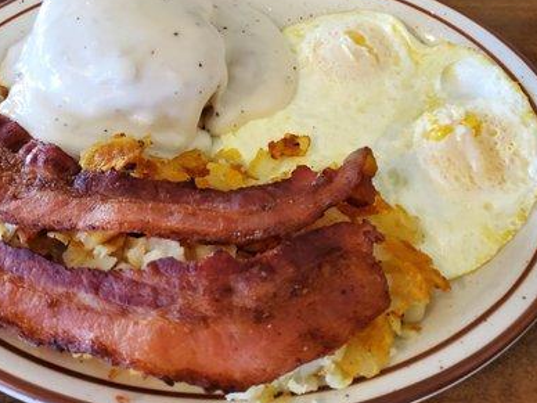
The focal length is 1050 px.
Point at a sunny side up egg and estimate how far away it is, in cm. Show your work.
Location: (414, 130)
Edges: (284, 31), (533, 202)
Size in pixels = √((533 - 284)² + (202 - 31)²) = 302 px
Real size ≈ 11.4 cm
Depth = focal length × real size / size in pixels = 1050 × 11.4 / 302 = 39.6 cm
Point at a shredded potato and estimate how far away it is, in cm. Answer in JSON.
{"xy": [143, 251], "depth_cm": 34.6}
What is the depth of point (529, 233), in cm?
35.8
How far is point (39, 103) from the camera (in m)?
0.393
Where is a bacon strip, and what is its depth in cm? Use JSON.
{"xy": [114, 195], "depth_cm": 34.6}
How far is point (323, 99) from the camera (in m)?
0.416
